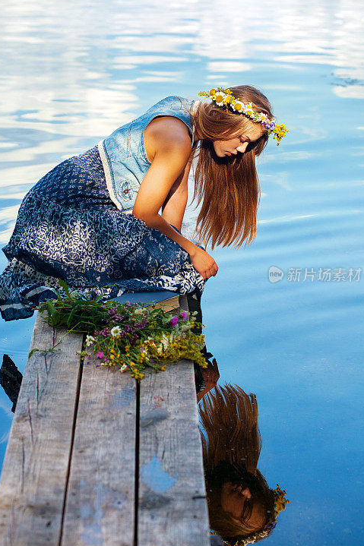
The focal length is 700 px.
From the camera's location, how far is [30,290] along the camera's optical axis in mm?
3919

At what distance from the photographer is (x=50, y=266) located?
3.98 meters

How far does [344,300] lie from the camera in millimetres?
4787

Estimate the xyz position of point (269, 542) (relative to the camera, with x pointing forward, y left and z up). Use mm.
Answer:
(2731, -340, -1050)

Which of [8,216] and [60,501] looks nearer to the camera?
[60,501]

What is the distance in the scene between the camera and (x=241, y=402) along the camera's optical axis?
3671mm

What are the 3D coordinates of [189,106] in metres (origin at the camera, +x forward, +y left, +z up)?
(4.08, -0.04, 0.97)

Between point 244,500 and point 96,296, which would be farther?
point 96,296

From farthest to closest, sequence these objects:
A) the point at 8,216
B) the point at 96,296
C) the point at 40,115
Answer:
the point at 40,115
the point at 8,216
the point at 96,296

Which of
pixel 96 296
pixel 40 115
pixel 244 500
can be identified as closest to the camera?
pixel 244 500

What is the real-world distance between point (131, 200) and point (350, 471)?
191 centimetres

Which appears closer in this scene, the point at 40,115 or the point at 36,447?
the point at 36,447

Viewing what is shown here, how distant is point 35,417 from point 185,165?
176 cm

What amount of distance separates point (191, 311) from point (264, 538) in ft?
6.26

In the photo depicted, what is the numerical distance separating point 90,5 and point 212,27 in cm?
418

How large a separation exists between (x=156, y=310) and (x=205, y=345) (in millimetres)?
949

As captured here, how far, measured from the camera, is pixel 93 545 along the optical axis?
203 centimetres

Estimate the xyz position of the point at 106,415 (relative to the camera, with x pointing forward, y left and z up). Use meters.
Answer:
(2.65, 0.29, -0.53)

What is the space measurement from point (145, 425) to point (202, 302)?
218cm

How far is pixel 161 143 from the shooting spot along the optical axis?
389 centimetres

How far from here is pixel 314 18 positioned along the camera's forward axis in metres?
16.3

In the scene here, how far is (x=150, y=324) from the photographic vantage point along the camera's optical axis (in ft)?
10.5

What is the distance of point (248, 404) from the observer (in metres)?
3.65
